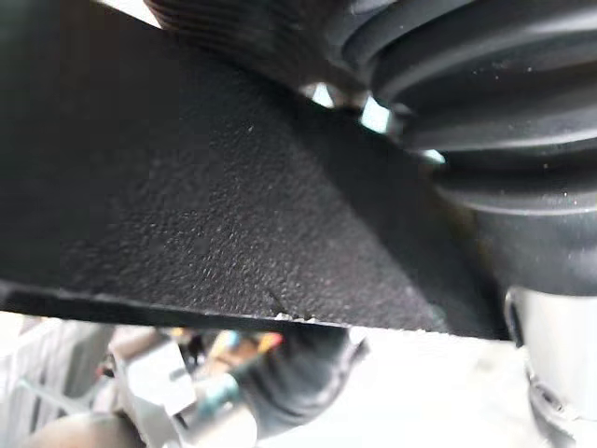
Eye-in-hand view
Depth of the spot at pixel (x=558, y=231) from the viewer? About 0.073 m from the camera.
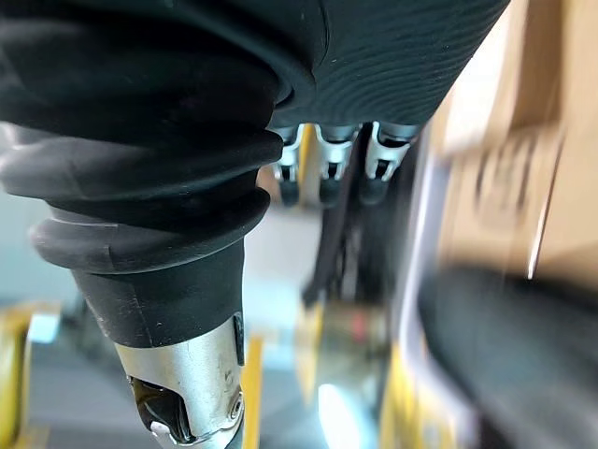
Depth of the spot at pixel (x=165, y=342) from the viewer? About 0.069 m from the camera.
